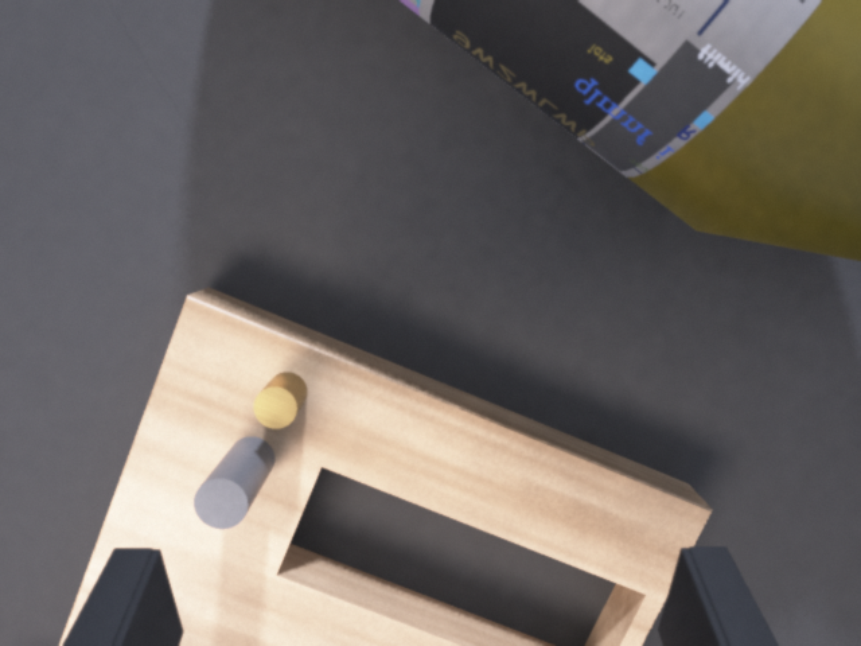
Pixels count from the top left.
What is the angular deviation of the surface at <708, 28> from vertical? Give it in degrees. 68°
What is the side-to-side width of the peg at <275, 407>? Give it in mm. 9 mm
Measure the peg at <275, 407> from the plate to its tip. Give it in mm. 13 mm
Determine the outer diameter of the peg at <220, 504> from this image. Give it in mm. 11 mm
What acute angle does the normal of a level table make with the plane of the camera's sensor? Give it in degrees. 80°
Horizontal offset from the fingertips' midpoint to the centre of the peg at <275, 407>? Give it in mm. 35 mm
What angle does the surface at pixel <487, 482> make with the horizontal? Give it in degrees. 0°
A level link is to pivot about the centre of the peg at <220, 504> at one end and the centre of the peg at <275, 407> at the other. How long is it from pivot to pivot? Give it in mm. 18 mm
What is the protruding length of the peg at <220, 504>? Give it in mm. 25 mm
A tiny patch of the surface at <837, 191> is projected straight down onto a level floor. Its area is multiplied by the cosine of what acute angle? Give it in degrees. 45°
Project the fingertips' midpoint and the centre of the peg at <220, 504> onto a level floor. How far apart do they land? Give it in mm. 40 mm
